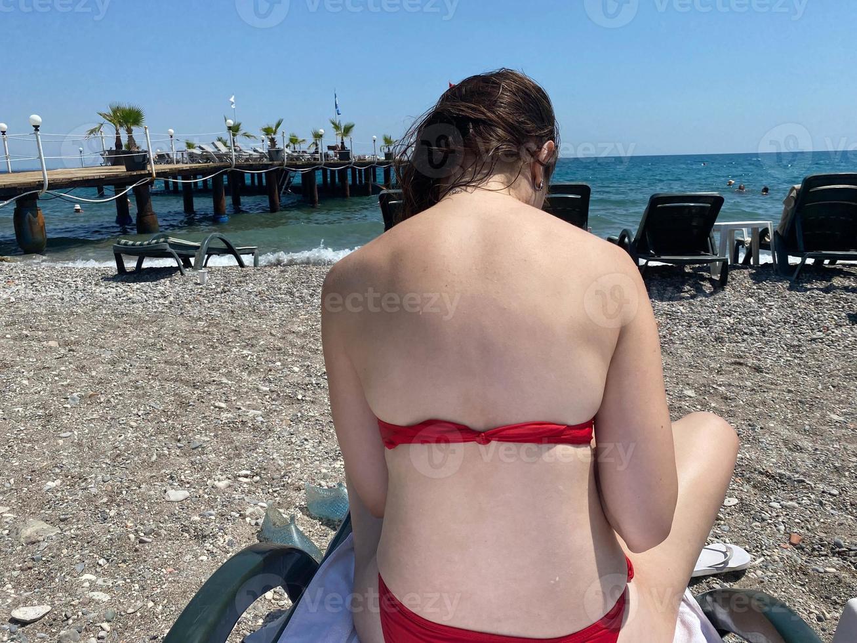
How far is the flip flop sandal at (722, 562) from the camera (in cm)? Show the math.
Edges: (692, 572), (753, 561)
Physical size ≈ 23.7 cm
Size in the image = √((753 - 692)² + (572 - 561)²) = 62 px
Focal length ≈ 600 px
Distance = focal length × physical size / size in the image = 600 × 23.7 / 62 = 229.4 cm
